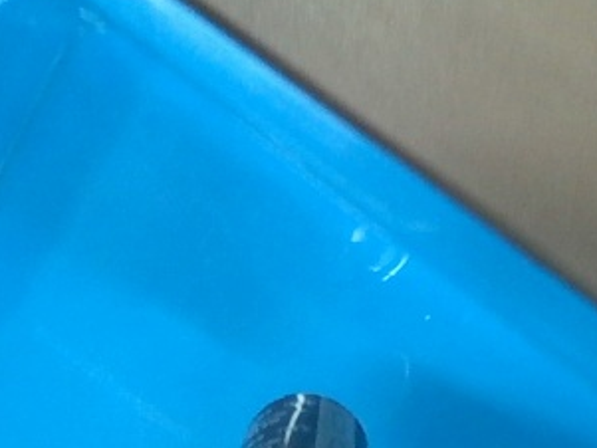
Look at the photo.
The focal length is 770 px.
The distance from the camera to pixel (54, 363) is 268 millimetres.
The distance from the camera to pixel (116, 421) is 265 millimetres.
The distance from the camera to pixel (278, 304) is 242 millimetres.
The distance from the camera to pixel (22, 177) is 260 millimetres.
